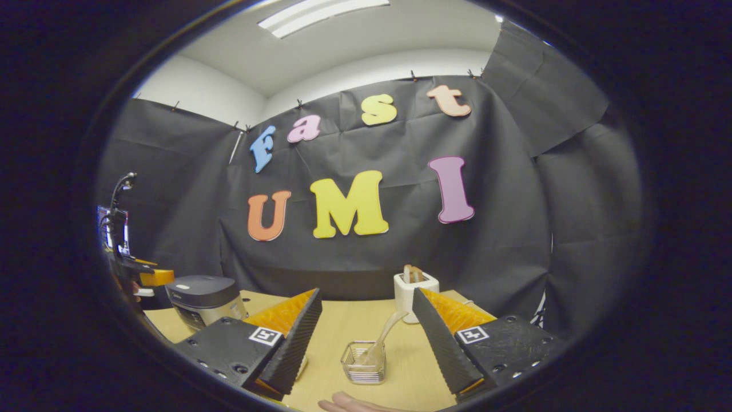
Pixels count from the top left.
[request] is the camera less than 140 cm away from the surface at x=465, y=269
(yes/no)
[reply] Yes.
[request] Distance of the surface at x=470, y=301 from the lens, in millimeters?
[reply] 613
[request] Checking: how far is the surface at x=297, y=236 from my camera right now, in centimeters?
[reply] 89.0
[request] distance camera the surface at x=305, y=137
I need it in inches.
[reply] 39.1
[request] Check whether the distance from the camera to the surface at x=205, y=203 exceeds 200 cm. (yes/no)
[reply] No.
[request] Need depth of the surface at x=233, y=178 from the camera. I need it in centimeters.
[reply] 110.9
